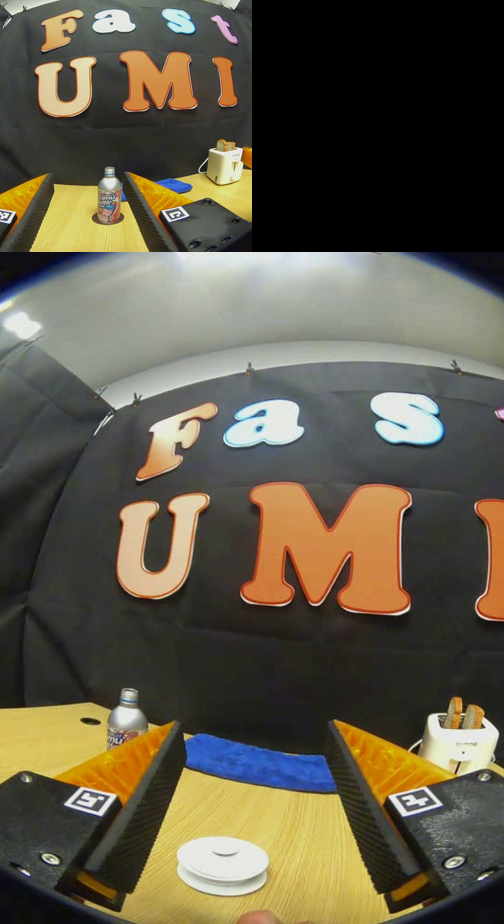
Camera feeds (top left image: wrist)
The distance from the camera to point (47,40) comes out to 0.638 metres.
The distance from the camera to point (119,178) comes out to 0.695 metres.
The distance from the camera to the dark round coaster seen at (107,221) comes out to 0.350 metres.
